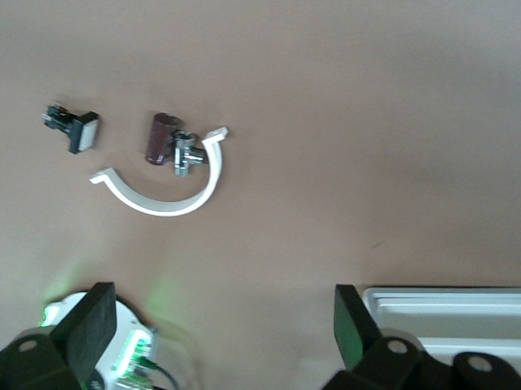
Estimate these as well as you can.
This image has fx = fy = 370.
### Compute the distance along the gripper's forward axis from the finger tips to the white curved clip at (133, 198). Use m.
The fingertips would draw level with the white curved clip at (133, 198) after a forward move of 0.346 metres.

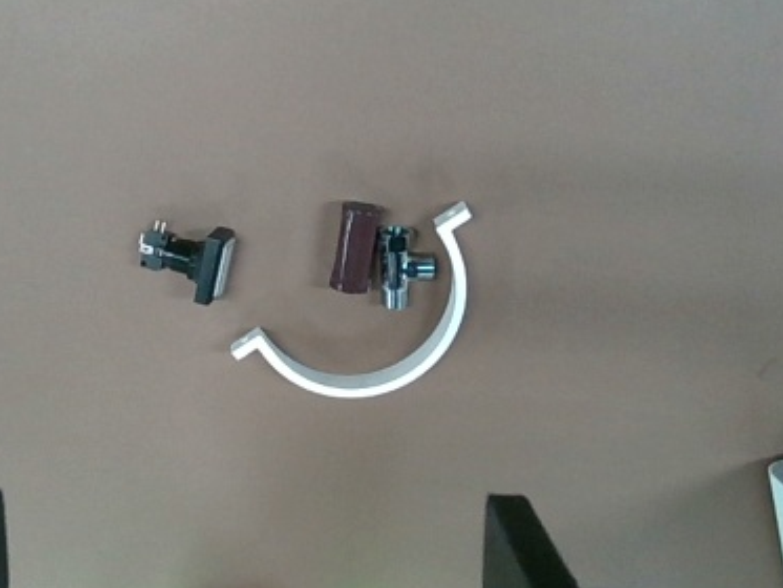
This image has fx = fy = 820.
### Compute the distance along the gripper's forward axis from the finger tips to the white curved clip at (334, 385). Use m.
The fingertips would draw level with the white curved clip at (334, 385) after a forward move of 0.431 metres.

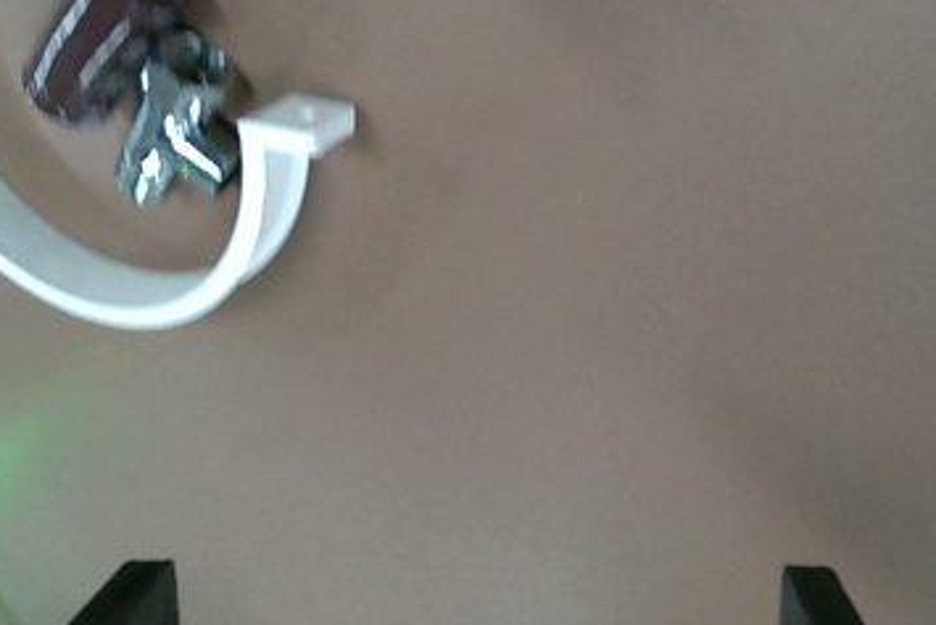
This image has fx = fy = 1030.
### Compute the distance along the gripper's forward axis from the finger tips to the white curved clip at (75, 278). Use m.
The fingertips would draw level with the white curved clip at (75, 278) after a forward move of 0.208 metres.

